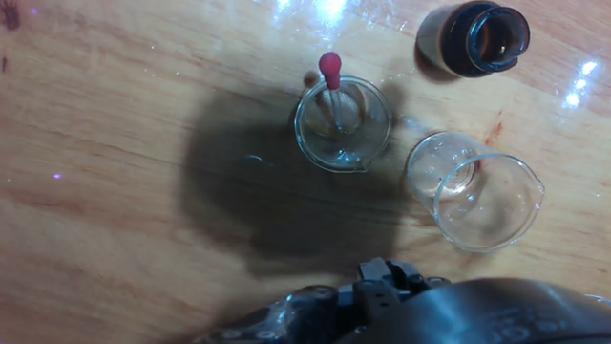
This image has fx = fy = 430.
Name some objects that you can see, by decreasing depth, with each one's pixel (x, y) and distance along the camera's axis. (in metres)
clear glass beaker: [482, 199], 0.428 m
clear glass beaker: [350, 145], 0.411 m
brown glass bottle: [474, 38], 0.290 m
red bulb dropper: [330, 63], 0.270 m

